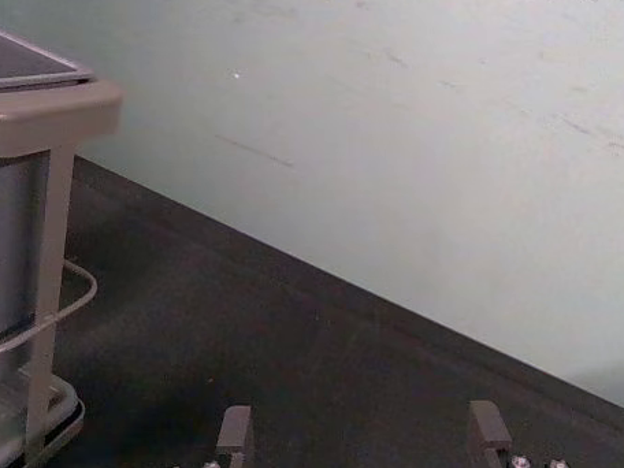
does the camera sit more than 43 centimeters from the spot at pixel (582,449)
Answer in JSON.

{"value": false}

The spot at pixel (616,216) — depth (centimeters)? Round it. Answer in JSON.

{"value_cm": 62}

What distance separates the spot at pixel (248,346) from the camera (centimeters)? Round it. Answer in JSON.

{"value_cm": 34}

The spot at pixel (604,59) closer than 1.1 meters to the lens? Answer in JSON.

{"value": true}

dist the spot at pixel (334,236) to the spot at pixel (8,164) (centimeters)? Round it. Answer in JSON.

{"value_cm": 61}

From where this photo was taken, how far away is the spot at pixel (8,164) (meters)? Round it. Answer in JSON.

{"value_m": 0.16}

